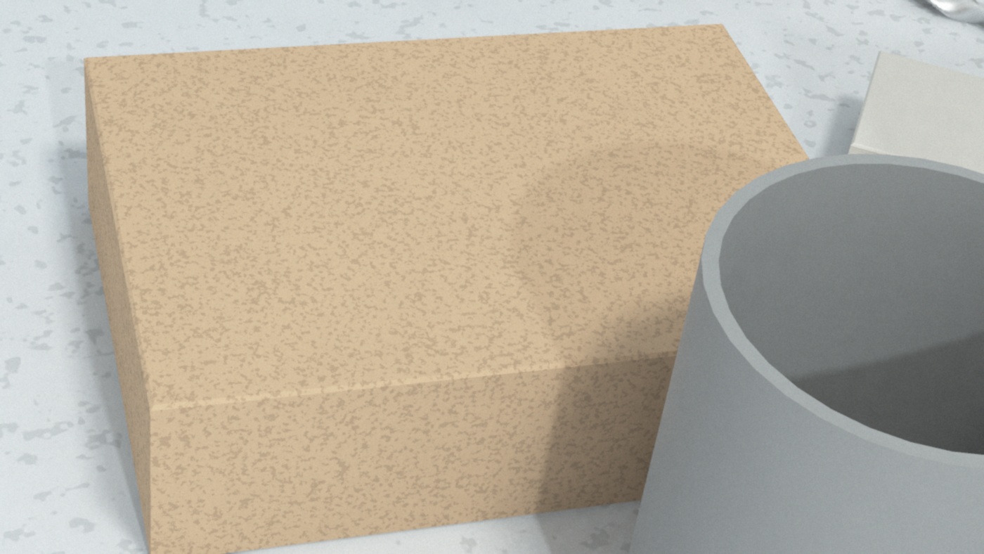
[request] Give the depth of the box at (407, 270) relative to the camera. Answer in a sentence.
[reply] Looking through the camera, the box at (407, 270) is about 40.0 centimeters away.
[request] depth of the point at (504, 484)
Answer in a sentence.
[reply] From the viewpoint of this photo, the point at (504, 484) is 40.2 centimeters away.
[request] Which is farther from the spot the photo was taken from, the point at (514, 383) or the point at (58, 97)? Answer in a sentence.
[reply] Seen from the camera, of the point at (514, 383) and the point at (58, 97) the further one is the point at (58, 97).
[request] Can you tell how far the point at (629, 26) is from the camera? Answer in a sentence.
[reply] Measured from the camera, the point at (629, 26) is 57.2 centimeters away.
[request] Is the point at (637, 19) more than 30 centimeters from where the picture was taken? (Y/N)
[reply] Y
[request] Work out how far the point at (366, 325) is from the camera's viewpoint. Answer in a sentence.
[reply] In camera coordinates, the point at (366, 325) has a depth of 38.5 centimeters.
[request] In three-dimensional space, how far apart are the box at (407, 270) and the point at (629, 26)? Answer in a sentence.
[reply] Measured in 3D, the distance from the box at (407, 270) to the point at (629, 26) is 19.8 centimeters.
